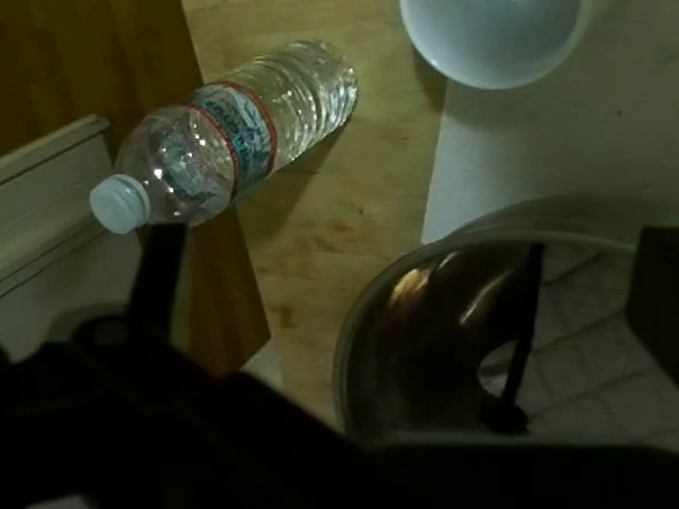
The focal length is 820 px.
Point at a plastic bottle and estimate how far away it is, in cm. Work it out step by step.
Position in the image: (208, 144)
Opposite edges: (191, 97), (254, 185)
Size in the image = √((254 - 191)² + (185 - 97)²) = 108 px
Actual size ≈ 5.8 cm
Depth = focal length × actual size / size in the image = 820 × 5.8 / 108 = 44.0 cm
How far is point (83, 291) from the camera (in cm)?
197.4
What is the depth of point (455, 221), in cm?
51.9
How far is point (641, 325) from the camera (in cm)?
15.6
